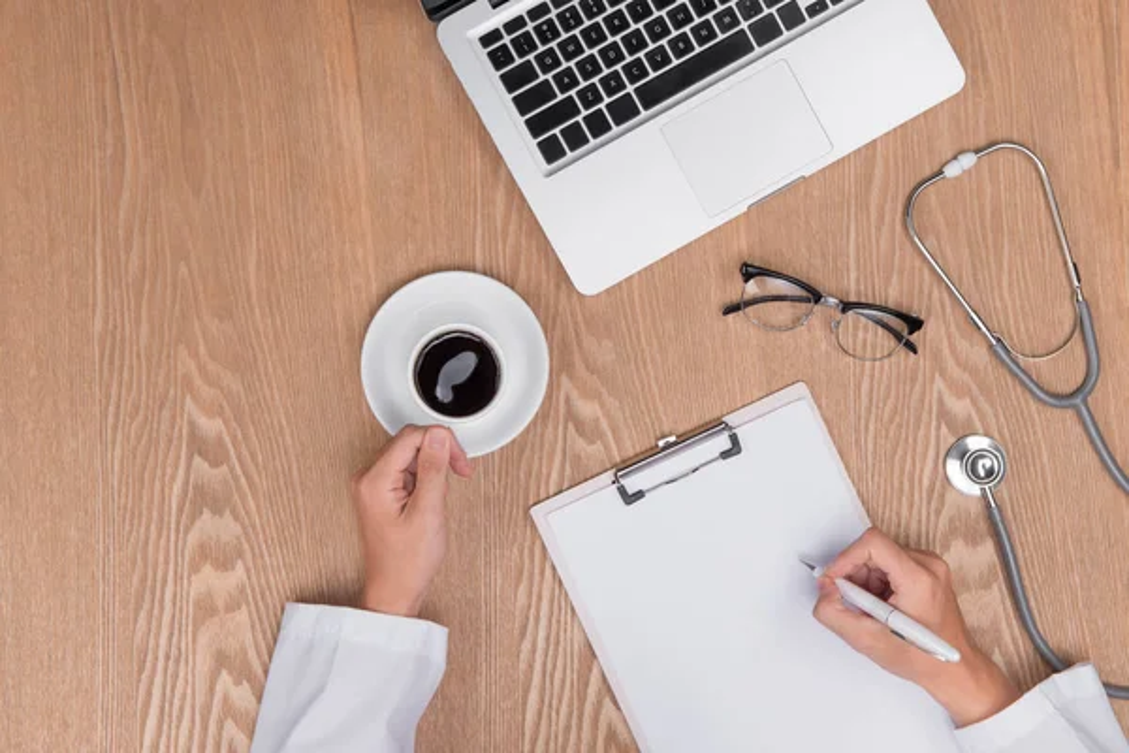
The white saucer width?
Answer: Close to 0.4ft.
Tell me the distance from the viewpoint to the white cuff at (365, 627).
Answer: Looks like 4.1ft.
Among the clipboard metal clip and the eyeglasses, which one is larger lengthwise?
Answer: The eyeglasses comes out bigger.
